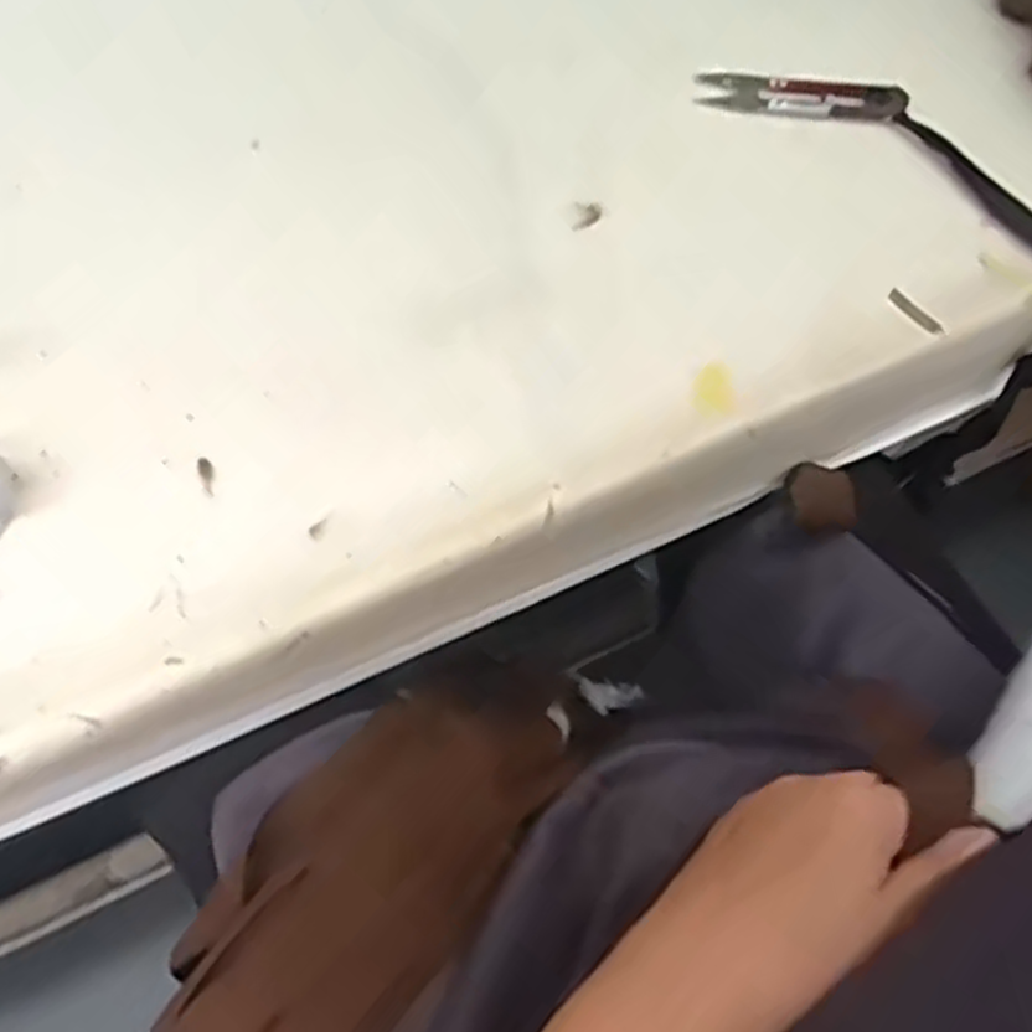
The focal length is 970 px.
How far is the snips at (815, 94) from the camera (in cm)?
45.9
